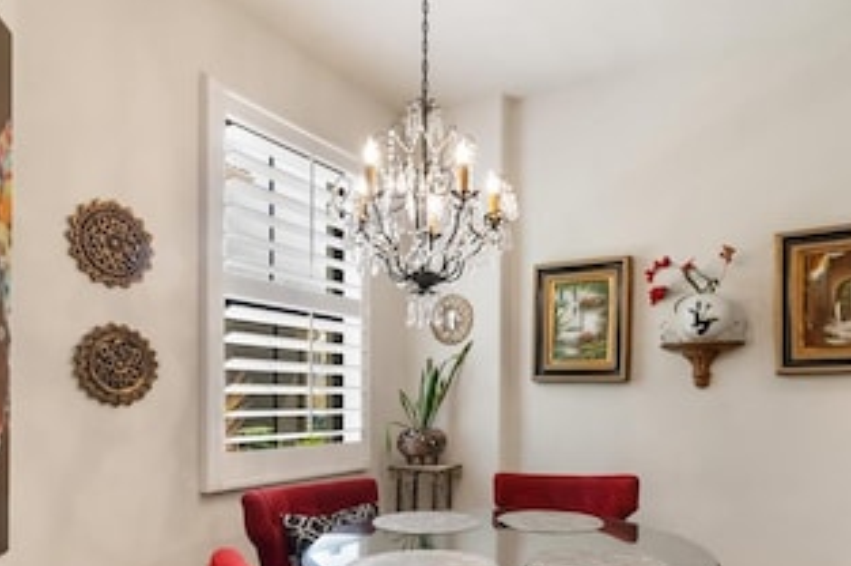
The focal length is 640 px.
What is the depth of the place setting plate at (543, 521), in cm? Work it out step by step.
Edges: (496, 521), (604, 521)
True size ≈ 35.6 cm
Apparent size = 604 - 496 = 108 px
Distance = focal length * true size / apparent size = 640 * 35.6 / 108 = 211.0 cm
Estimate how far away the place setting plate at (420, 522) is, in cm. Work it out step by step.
Edges: (372, 522), (481, 522)
True size ≈ 35.2 cm
Apparent size = 481 - 372 = 109 px
Distance = focal length * true size / apparent size = 640 * 35.2 / 109 = 206.7 cm
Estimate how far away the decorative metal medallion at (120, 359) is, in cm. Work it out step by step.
Edges: (71, 363), (159, 363)
True size ≈ 29.2 cm
Apparent size = 159 - 71 = 88 px
Distance = focal length * true size / apparent size = 640 * 29.2 / 88 = 212.4 cm
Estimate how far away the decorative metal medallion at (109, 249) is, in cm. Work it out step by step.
Edges: (109, 199), (109, 288)
True size ≈ 29.7 cm
Apparent size = 288 - 199 = 89 px
Distance = focal length * true size / apparent size = 640 * 29.7 / 89 = 213.6 cm
